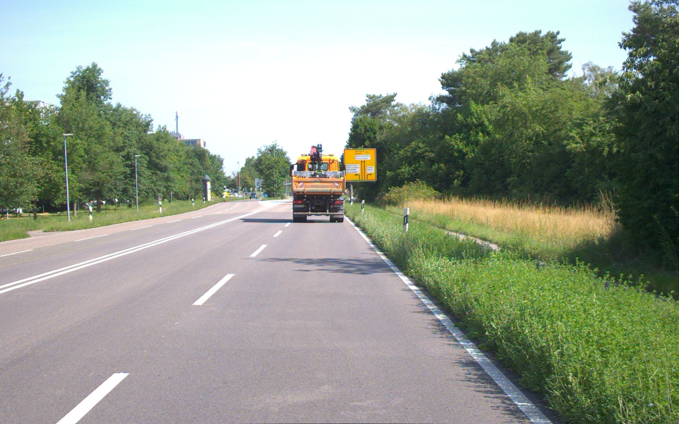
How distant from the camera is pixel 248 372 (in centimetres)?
1021

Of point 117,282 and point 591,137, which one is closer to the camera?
point 117,282

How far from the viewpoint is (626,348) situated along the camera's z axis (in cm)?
799

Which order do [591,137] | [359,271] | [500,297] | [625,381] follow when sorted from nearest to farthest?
[625,381] < [500,297] < [359,271] < [591,137]

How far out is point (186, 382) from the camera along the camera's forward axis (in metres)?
9.55

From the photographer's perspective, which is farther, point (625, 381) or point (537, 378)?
point (537, 378)

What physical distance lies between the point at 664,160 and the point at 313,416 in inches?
597

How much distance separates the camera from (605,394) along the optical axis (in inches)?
290

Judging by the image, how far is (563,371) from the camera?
27.9 feet

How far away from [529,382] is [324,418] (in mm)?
2179

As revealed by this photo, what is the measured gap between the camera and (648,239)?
23433 mm

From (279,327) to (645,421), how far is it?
737 cm

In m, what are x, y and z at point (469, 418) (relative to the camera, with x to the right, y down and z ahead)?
(0.89, 1.42, 8.19)

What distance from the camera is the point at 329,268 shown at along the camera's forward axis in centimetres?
2397

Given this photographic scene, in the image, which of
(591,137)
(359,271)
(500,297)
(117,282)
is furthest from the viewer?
(591,137)

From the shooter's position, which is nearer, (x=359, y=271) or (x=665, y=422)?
(x=665, y=422)

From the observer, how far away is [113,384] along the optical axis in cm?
943

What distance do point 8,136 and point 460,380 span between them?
64.0 meters

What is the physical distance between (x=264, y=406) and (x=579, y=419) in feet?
7.30

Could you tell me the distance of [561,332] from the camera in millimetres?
9143

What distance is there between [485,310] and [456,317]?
7.51 feet

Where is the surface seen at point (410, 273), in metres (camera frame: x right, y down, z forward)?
(1.35, 1.20, 22.19)

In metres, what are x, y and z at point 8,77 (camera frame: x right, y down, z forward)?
(-19.74, -7.80, 72.79)
